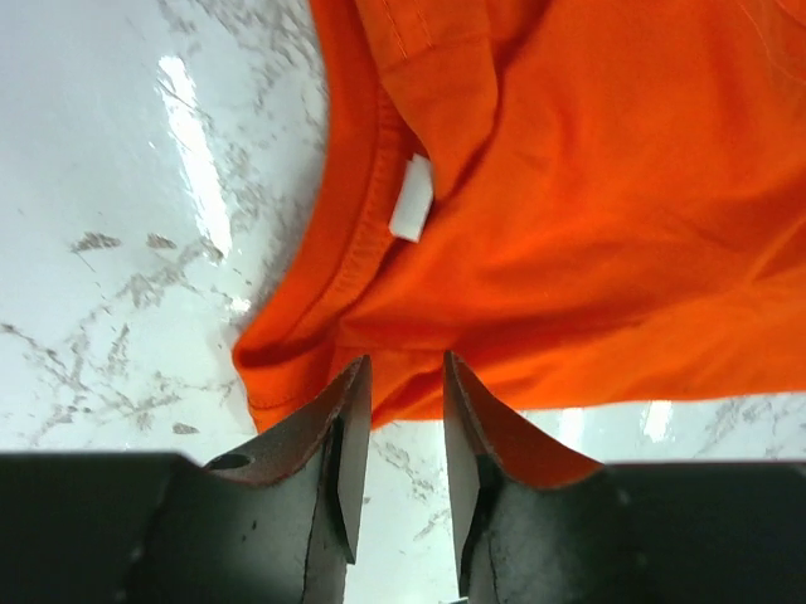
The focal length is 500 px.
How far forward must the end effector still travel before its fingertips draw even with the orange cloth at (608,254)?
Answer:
62 millimetres
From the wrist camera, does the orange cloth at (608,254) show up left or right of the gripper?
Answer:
right
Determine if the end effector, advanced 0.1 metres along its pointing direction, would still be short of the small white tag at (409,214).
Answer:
no
